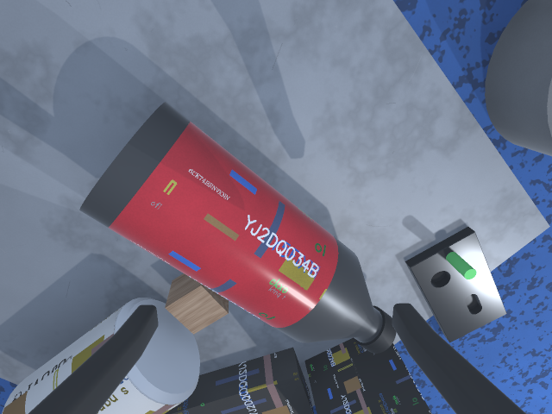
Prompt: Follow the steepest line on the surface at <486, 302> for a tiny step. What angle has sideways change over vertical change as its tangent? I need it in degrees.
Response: 90 degrees

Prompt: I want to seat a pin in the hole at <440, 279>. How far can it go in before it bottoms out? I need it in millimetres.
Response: 7 millimeters

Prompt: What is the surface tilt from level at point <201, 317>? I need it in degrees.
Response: 0 degrees

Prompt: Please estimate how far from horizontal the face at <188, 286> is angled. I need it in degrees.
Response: 90 degrees

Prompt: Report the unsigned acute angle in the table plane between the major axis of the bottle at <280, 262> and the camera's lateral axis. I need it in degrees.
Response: 42 degrees

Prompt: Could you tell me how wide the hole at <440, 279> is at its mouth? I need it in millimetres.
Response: 16 millimeters

